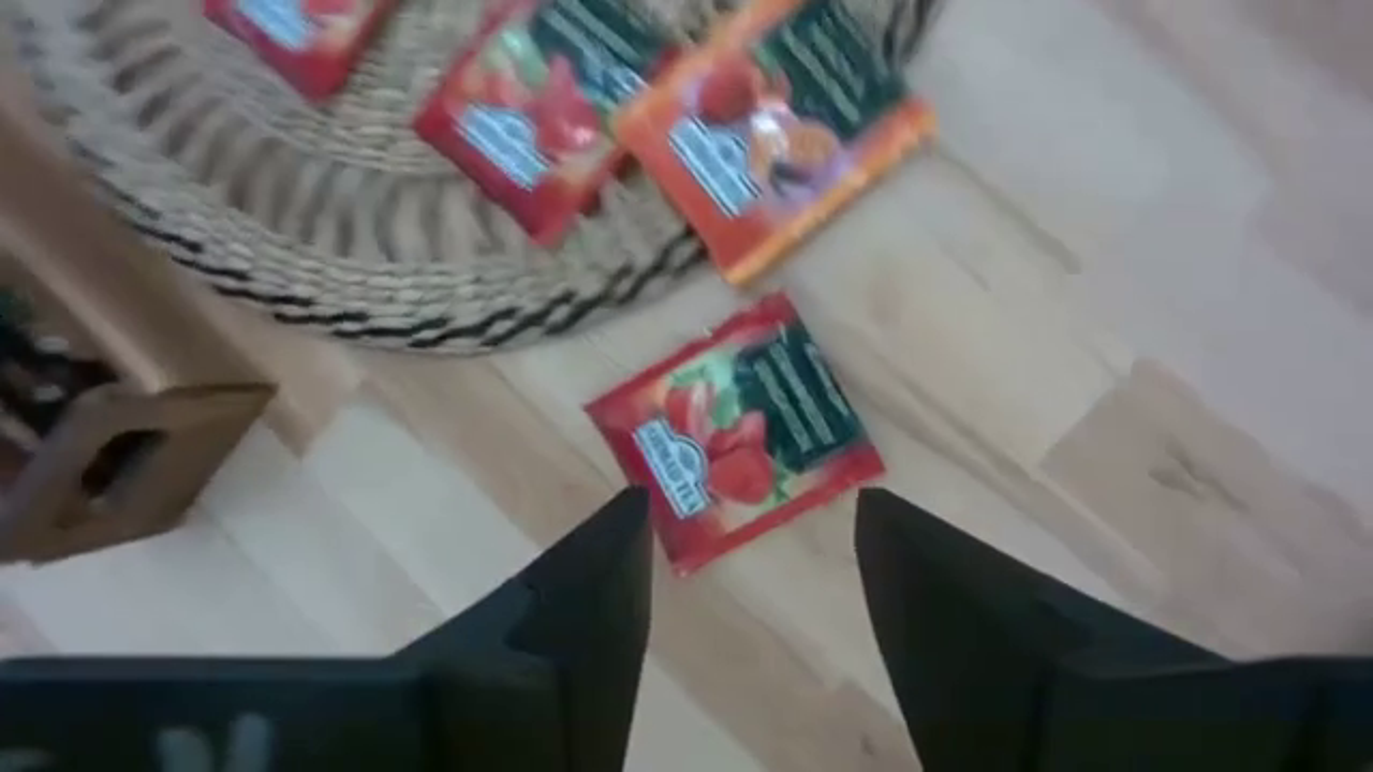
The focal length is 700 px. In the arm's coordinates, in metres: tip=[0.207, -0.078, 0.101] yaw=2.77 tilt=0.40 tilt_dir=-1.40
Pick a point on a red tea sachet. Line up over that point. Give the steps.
Red tea sachet: at (732, 427)
Going straight down, the gripper lands at: (798, 444)
Offset right in the picture: about -0.021 m
Offset up in the picture: about 0.006 m
Picture right, in the arm's axes = (cos(yaw), sin(yaw)) = (cos(2.77), sin(2.77)) = (-0.932, 0.363)
Picture up, in the arm's axes = (-sin(yaw), cos(yaw)) = (-0.363, -0.932)
Move = offset right * picture right + offset up * picture up = -0.021 * (-0.932, 0.363) + 0.006 * (-0.363, -0.932) = (0.017, -0.013) m
New position = tip + move = (0.207, -0.078) + (0.017, -0.013) = (0.224, -0.091) m
Distance to move = sqrt(0.017^2 + (-0.013)^2) = 0.021 m
Lined up to begin with (within 0.02 m)? 0.021 >= 0.02, so no
